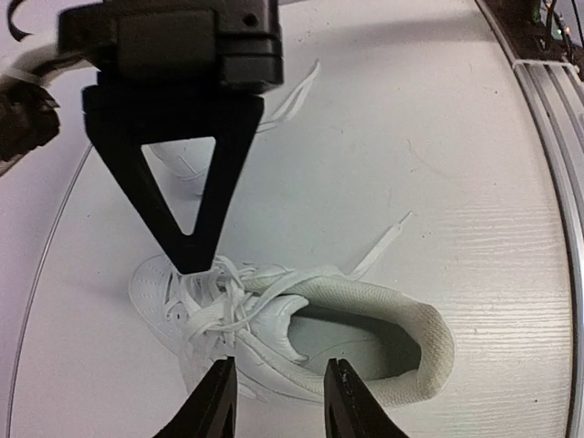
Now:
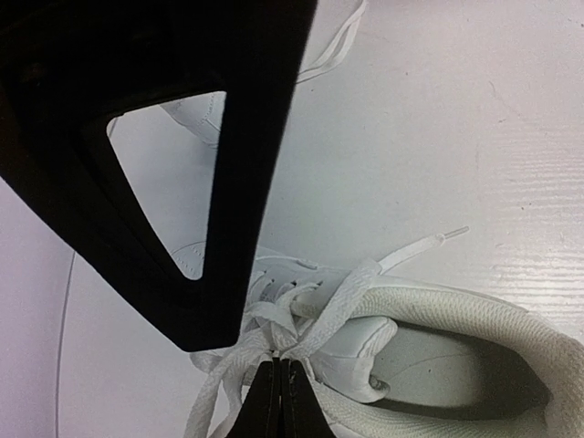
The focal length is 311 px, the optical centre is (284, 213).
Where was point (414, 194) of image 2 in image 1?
[337, 225]
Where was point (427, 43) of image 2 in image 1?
[362, 107]
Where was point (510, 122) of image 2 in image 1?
[420, 171]
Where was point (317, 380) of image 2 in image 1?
[252, 333]
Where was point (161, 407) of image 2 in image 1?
[117, 402]
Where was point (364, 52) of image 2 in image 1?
[311, 112]
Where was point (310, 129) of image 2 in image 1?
[261, 171]
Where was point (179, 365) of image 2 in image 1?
[136, 363]
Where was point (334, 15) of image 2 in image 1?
[291, 77]
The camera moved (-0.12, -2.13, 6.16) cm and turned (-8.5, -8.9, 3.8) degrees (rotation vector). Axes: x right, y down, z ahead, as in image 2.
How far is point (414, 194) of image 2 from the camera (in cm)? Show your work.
Same point in image 1: (337, 225)
Lens distortion: too large to triangulate
Estimated depth ≈ 20.4 cm
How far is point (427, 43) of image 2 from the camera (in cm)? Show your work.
Same point in image 1: (362, 107)
Lens distortion: too large to triangulate
Estimated depth ≈ 23.1 cm
